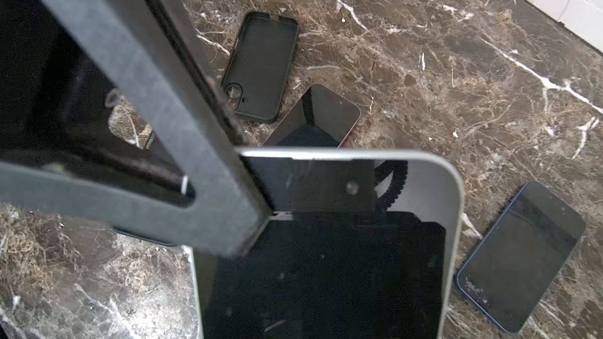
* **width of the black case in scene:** 7.7 cm
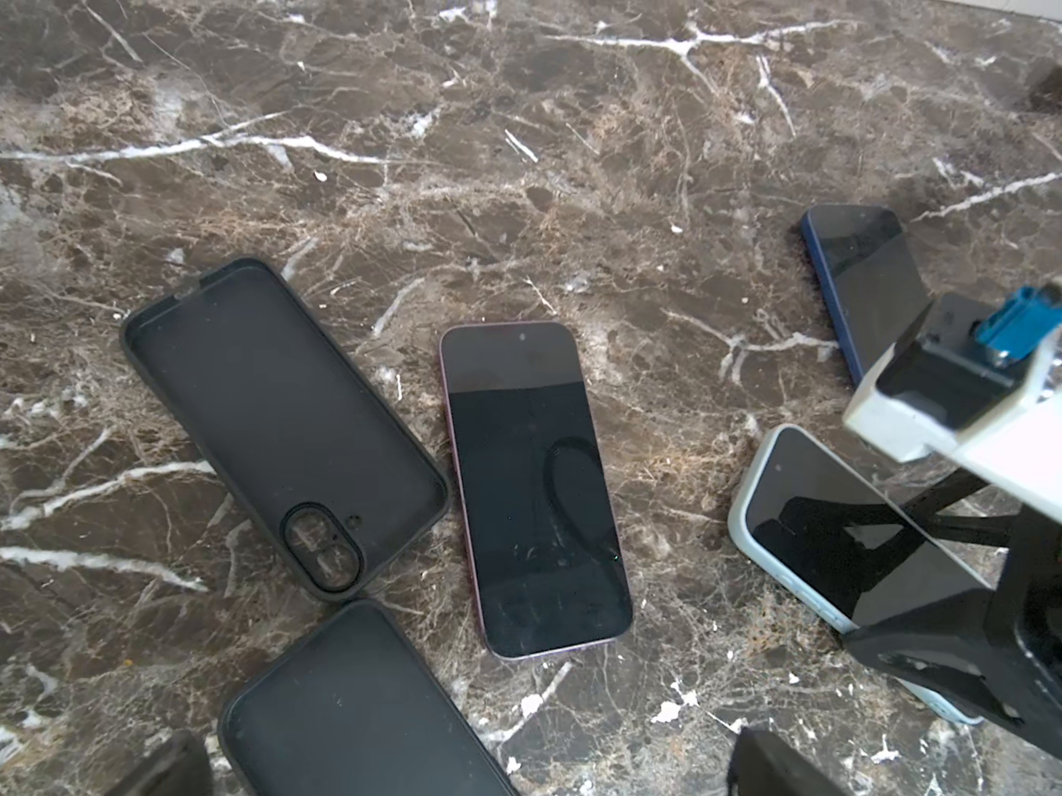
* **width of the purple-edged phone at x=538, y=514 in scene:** 6.9 cm
